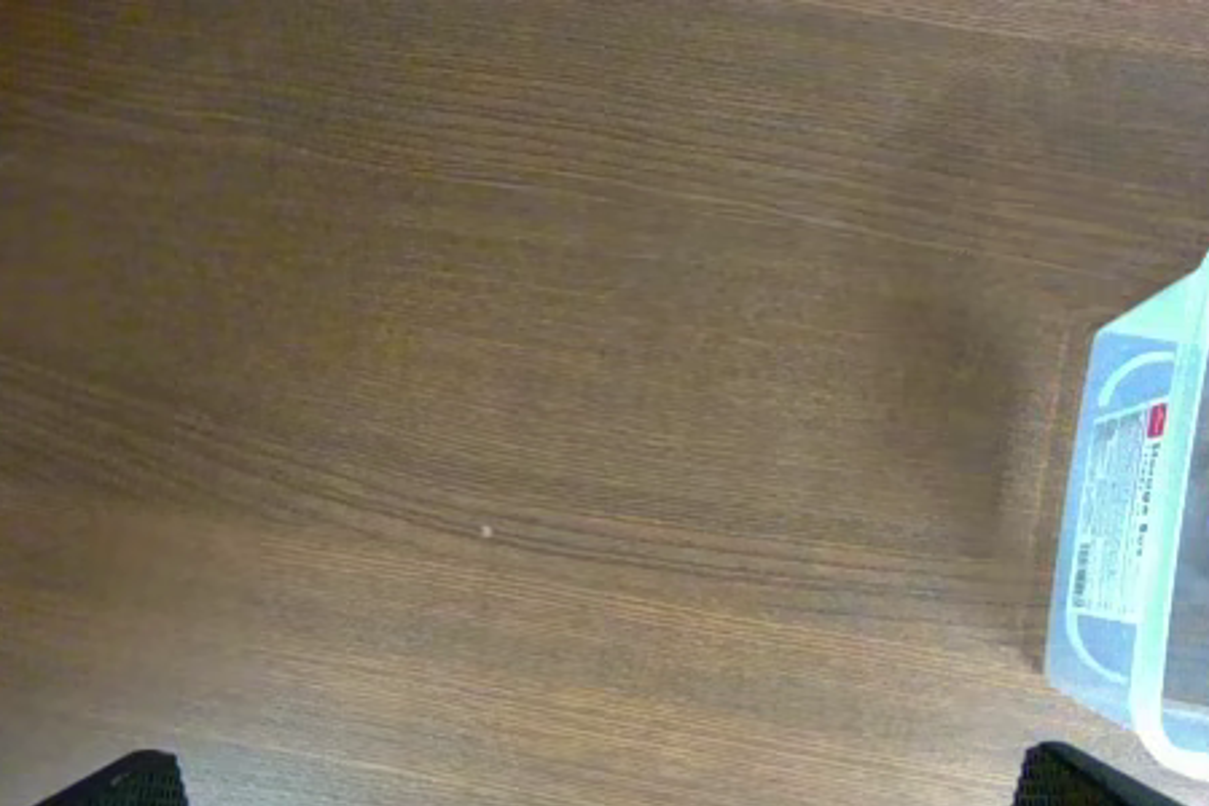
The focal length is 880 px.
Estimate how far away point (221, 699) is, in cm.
39.9
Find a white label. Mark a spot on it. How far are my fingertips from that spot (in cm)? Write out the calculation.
Where the fingertips would meet: pixel (599, 795), depth ≈ 9.5 cm
White label: pixel (1127, 433), depth ≈ 32.4 cm
Forward = object depth − fingertip depth = 32.4 − 9.5 = 22.9 cm
Right of the fingertips ≈ 19.5 cm
Down from the fingertips ≈ -5.3 cm
Distance = √(forward² + right² + down²) = √(22.9² + 19.5² + (-5.3)²) = 30.5 cm
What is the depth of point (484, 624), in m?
0.395
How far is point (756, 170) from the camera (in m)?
0.402
